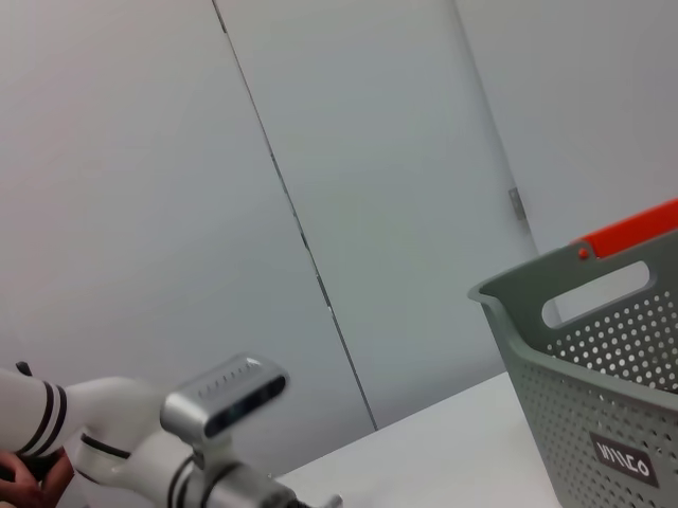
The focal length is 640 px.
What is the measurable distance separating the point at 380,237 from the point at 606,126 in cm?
31.9

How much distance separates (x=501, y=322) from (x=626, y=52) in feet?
1.159

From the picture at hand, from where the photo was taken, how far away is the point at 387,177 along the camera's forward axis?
0.876 meters

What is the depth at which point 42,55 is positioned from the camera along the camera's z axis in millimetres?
831

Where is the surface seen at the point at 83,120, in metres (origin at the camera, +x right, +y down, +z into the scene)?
(-0.341, -0.177, 0.841)

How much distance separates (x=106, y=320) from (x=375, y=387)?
14.90 inches

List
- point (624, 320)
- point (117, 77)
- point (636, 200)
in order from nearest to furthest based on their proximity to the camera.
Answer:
point (624, 320) < point (636, 200) < point (117, 77)

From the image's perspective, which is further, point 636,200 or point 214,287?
point 214,287

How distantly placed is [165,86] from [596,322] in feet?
1.977

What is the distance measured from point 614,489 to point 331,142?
0.584 m

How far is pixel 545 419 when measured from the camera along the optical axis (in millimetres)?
464

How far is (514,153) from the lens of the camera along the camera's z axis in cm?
86.0

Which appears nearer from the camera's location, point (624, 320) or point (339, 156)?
point (624, 320)

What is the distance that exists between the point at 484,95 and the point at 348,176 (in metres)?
0.214

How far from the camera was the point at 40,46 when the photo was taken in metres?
0.830

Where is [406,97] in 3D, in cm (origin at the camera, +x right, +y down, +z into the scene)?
(8.1, -21.4, 86.7)

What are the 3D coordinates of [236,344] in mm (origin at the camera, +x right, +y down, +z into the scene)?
(-150, 122, 883)

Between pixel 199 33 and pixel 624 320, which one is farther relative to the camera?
pixel 199 33

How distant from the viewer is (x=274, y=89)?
0.855 m

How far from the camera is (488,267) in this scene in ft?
2.951

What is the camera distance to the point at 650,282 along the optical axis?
1.888ft

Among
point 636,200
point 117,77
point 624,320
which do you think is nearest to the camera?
point 624,320

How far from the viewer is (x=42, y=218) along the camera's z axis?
0.849 meters
